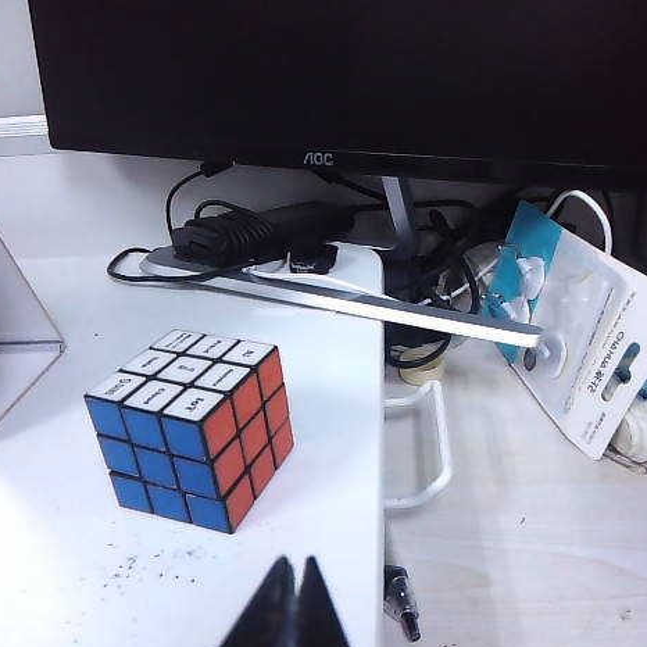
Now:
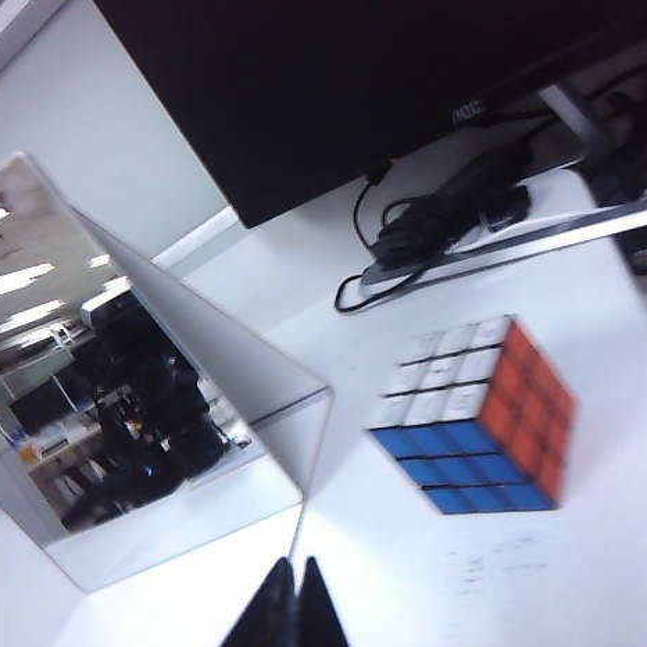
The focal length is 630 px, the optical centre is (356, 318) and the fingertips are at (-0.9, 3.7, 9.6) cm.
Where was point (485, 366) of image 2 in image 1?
[229, 380]
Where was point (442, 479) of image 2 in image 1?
[134, 470]
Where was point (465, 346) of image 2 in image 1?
[219, 355]
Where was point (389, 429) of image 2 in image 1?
[106, 403]
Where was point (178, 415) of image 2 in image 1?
out of view
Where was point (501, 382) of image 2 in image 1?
[237, 400]
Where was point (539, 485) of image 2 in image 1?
[225, 506]
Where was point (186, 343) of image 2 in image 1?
out of view
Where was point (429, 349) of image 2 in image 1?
[184, 344]
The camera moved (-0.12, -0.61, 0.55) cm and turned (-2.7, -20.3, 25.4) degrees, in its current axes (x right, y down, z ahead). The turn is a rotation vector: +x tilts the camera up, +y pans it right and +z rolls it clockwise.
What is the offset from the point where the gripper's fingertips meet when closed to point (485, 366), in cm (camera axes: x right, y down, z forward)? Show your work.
Same point in image 1: (229, 380)
Lens distortion: small
Without the rotation = (229, 380) rotated by (2.7, 20.3, -25.4) degrees = (480, 350)
Disparity in y = 350 − 366 = -16 px
Pixels from centre = 350 − 318 = 32 px
Depth = (focal length × move down − pixels from centre × move ahead) / disparity = (630 × (-0.61) − 32 × 0.55) / (-16) = (-384.3 − 17.6) / (-16) = -401.9 / (-16) = 25.1 cm
Right of the camera = (x − centre x) × depth / focal length = (485 − 356) × 25.1 / 630 = 5.1 cm
Down from the camera = (y − centre y) × depth / focal length = (366 − 318) × 25.1 / 630 = 1.9 cm
From the fingertips = (right, down, depth) − fingertips = (5.1, 1.9, 25.1) − (-0.9, 3.7, 9.6) = (6.0, -1.8, 15.5) cm
Between the fingers? no
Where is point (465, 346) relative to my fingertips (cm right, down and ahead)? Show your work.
Same point in image 1: (219, 355)
Lens distortion: small
Without the rotation = (219, 355) rotated by (2.7, 20.3, -25.4) degrees = (460, 331)
Disparity in y = 331 − 346 = -15 px
Pixels from centre = 331 − 318 = 13 px
Depth = (focal length × move down − pixels from centre × move ahead) / disparity = (630 × (-0.61) − 13 × 0.55) / (-15) = (-384.3 − 7.15) / (-15) = -391.45 / (-15) = 26.1 cm
Right of the camera = (x − centre x) × depth / focal length = (465 − 356) × 26.1 / 630 = 4.5 cm
Down from the camera = (y − centre y) × depth / focal length = (346 − 318) × 26.1 / 630 = 1.2 cm
From the fingertips = (right, down, depth) − fingertips = (4.5, 1.2, 26.1) − (-0.9, 3.7, 9.6) = (5.4, -2.5, 16.5) cm
Between the fingers? no
